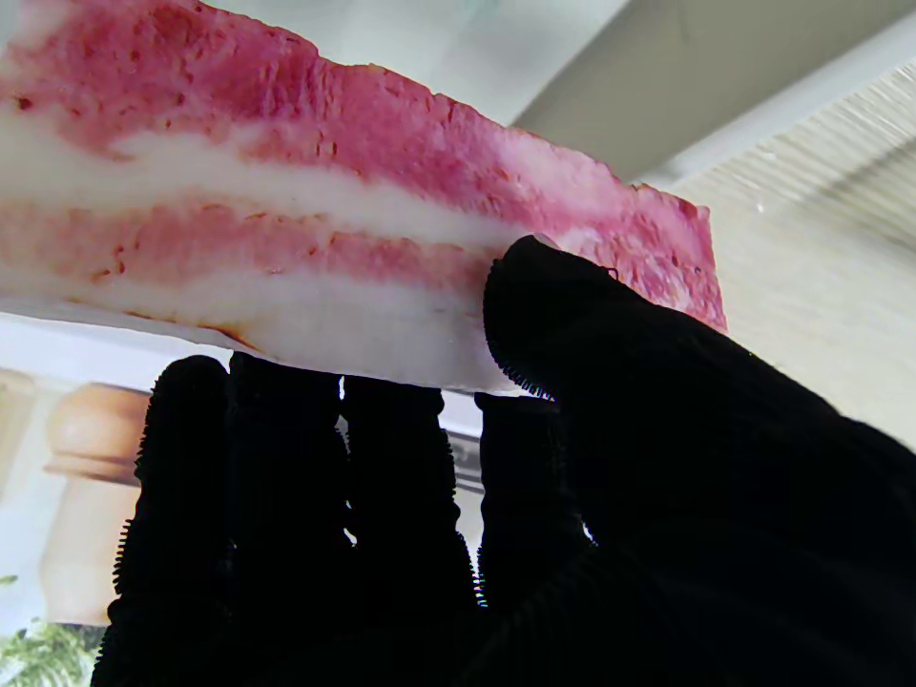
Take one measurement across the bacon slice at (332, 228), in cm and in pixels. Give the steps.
Physical size ≈ 5.7 cm
Opposite edges: (308, 367), (361, 66)
Apparent size = sqrt((361 - 308)^2 + (367 - 66)^2) = 306 px
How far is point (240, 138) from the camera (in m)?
0.09
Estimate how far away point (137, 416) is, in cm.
33.9
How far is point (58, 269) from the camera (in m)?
0.08
